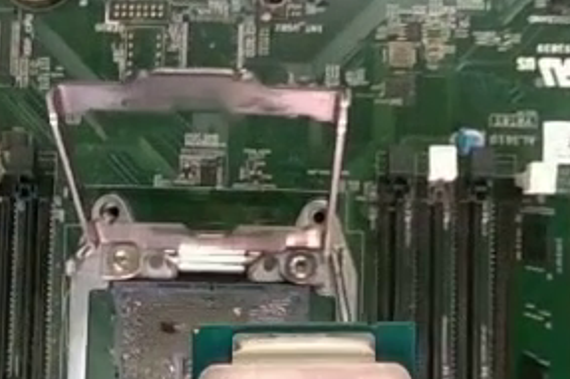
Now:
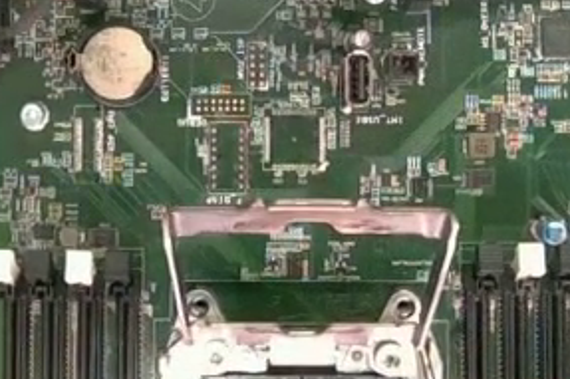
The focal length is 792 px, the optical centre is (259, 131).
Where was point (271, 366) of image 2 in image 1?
[179, 272]
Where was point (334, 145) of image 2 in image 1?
[253, 53]
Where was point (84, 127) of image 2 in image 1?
[1, 31]
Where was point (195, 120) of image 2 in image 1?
[113, 24]
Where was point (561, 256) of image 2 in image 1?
[473, 161]
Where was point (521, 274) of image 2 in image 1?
[432, 178]
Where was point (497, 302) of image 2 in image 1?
[412, 212]
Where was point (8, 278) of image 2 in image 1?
out of view
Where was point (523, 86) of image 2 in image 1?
out of view
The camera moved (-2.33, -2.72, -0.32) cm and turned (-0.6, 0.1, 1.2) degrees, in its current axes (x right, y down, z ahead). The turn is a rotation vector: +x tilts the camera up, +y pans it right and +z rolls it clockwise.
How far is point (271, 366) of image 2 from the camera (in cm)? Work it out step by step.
Match in image 1: (179, 272)
Lens distortion: small
Corrected for the turn = (179, 272) rotated by (0.6, -0.1, -1.2) degrees = (181, 265)
Disparity in y = 265 − 366 = -101 px
Pixels from centre = 265 − 131 = 134 px
Depth = (focal length × move down − pixels from centre × move ahead) ÷ disparity = (792 × (-2.72) − 134 × (-0.32)) ÷ (-101) = (-2154.24 − (-42.88)) ÷ (-101) = -2111.36 ÷ (-101) = 20.9 cm
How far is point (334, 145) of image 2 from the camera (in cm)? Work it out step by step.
Match in image 1: (253, 53)
Lens distortion: small
Corrected for the turn = (253, 53) rotated by (0.6, -0.1, -1.2) degrees = (250, 45)
Disparity in y = 45 − 145 = -100 px
Pixels from centre = 45 − 131 = -86 px
Depth = (focal length × move down − pixels from centre × move ahead) ÷ disparity = (792 × (-2.72) − (-86) × (-0.32)) ÷ (-100) = (-2154.24 − 27.52) ÷ (-100) = -2181.76 ÷ (-100) = 21.8 cm
